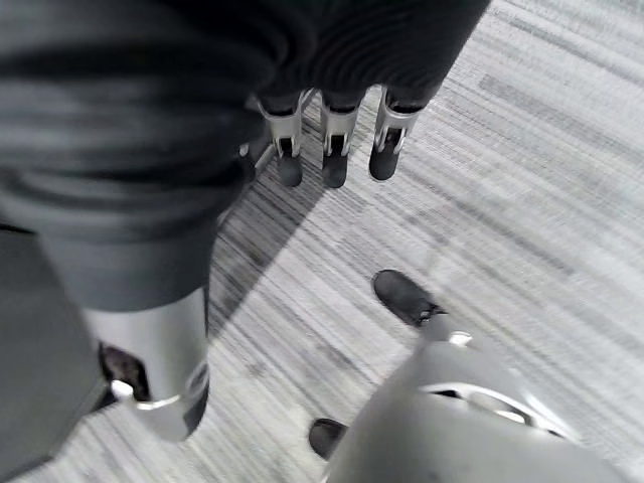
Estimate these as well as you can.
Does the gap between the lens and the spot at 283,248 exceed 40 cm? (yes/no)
Yes
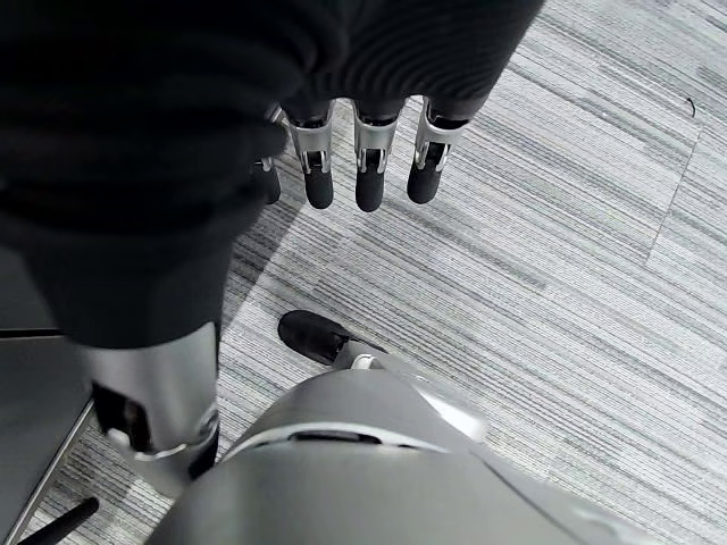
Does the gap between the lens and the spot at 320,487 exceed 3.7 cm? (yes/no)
Yes
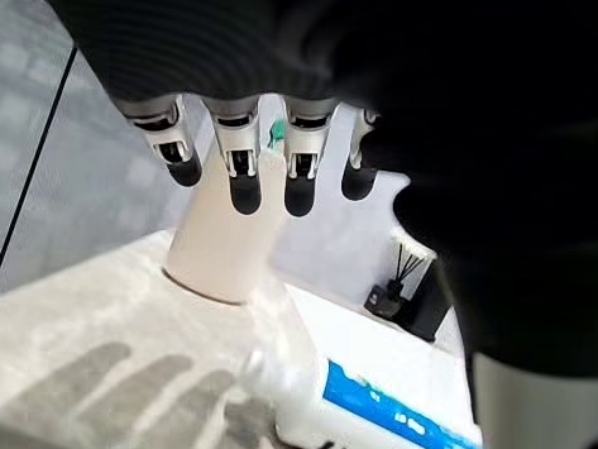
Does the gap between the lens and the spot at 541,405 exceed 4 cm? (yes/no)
Yes
